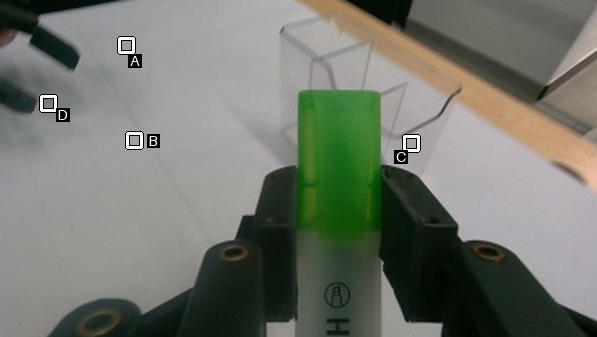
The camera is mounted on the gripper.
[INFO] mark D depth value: 36 centimetres
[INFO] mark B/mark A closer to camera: mark B
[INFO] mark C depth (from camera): 23 centimetres
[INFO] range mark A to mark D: 13 centimetres
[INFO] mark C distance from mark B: 25 centimetres
